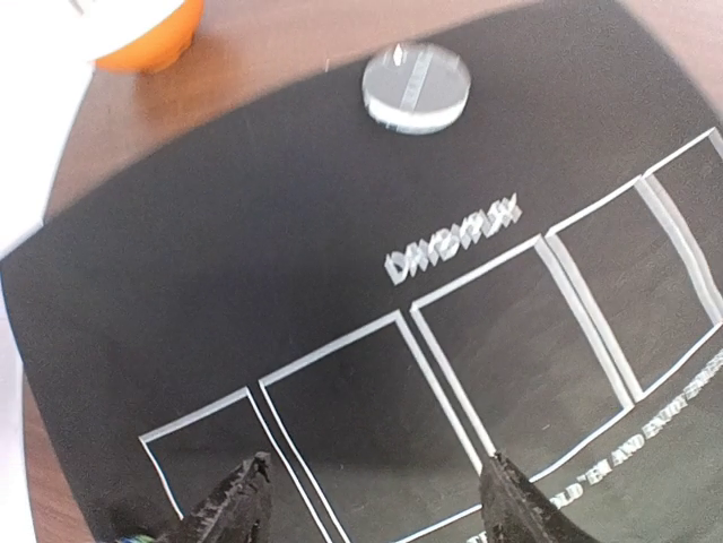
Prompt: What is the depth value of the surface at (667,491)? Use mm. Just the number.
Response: 131

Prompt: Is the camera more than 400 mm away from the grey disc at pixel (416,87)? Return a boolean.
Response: False

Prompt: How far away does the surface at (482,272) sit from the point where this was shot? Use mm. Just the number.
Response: 169

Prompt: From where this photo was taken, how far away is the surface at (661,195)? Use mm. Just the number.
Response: 168

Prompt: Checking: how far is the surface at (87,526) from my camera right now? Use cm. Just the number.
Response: 15.0

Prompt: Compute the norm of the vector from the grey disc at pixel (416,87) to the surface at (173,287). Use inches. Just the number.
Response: 6.7

